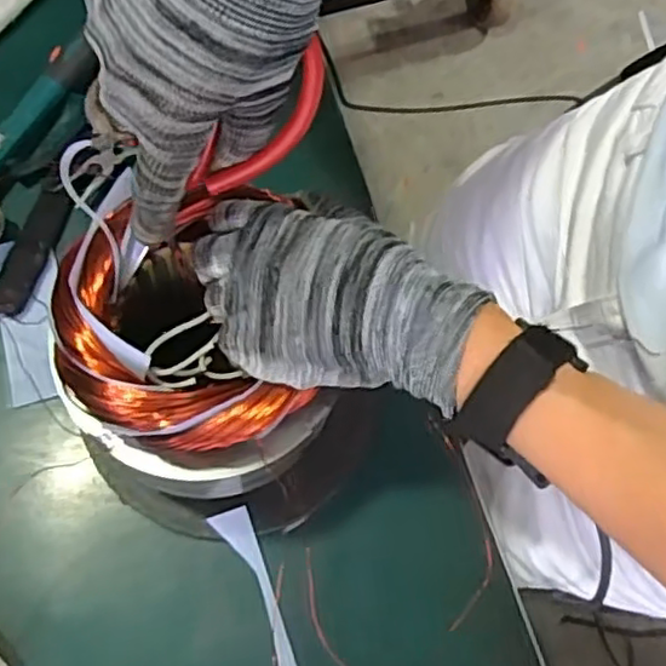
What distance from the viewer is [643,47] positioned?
1.454 m

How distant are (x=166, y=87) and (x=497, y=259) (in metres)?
0.337

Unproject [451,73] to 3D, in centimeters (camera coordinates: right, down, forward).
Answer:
(22.3, -49.2, 142.5)

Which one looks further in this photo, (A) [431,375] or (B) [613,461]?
(A) [431,375]

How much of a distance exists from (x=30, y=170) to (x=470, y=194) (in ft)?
1.069

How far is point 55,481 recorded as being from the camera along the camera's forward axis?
48.4 centimetres

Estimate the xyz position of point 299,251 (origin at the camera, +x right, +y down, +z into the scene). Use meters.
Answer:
(-0.015, -0.036, 0.331)

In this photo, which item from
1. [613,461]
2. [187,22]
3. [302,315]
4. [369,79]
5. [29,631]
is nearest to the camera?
[187,22]

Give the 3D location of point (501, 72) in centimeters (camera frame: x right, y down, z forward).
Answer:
(32.1, -49.6, 143.3)

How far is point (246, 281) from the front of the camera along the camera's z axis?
1.103 ft

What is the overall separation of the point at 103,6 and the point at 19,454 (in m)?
0.323

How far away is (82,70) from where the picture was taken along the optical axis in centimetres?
54.3

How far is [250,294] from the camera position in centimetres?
33.4

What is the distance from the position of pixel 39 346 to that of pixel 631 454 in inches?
14.83

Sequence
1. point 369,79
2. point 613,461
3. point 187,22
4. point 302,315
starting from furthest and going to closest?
1. point 369,79
2. point 302,315
3. point 613,461
4. point 187,22

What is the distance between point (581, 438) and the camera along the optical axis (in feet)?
0.982

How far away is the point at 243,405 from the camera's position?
0.343 meters

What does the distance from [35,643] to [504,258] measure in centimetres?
38.8

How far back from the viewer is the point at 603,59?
1.448 m

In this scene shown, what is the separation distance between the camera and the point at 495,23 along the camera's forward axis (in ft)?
4.690

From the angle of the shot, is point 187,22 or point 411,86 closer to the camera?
point 187,22

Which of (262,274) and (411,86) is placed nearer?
(262,274)

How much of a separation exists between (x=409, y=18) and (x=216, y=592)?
4.109ft
